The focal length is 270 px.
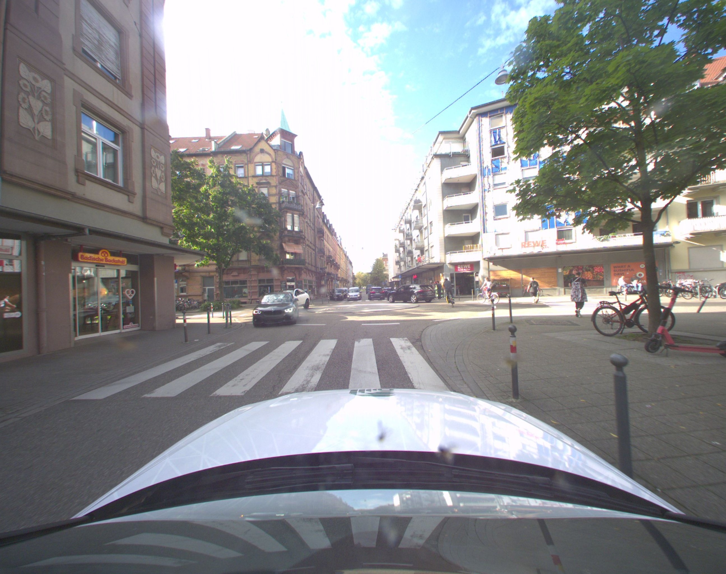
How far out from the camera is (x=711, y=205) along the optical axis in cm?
1982

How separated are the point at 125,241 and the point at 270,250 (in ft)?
66.7

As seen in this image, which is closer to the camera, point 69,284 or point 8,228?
point 8,228

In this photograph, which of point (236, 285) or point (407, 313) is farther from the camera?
point (236, 285)

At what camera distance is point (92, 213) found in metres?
8.26

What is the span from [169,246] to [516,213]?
11.0 meters

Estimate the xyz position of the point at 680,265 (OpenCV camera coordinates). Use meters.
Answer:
(23.09, -1.47, 20.05)

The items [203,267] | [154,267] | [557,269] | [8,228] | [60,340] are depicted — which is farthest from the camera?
[203,267]

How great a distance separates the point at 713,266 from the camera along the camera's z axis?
19.4 metres

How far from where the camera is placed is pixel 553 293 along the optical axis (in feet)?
76.2

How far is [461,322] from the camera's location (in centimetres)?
1046

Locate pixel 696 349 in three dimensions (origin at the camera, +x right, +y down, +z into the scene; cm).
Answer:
(555, 107, 459)

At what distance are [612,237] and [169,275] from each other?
28954 mm

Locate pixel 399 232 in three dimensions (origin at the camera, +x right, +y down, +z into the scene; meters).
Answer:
(6.06, -10.06, 52.09)

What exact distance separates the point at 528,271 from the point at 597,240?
5.17 metres

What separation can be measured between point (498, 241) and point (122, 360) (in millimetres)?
26467

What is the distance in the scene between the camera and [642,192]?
5.69 meters

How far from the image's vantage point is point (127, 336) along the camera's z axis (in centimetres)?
911

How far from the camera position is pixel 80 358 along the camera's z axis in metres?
6.22

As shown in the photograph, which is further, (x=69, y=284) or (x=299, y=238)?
(x=299, y=238)

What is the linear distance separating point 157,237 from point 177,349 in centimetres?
610

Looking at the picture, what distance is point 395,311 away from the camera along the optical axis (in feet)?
50.7

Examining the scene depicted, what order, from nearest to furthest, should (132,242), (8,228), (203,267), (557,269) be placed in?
(8,228) → (132,242) → (557,269) → (203,267)
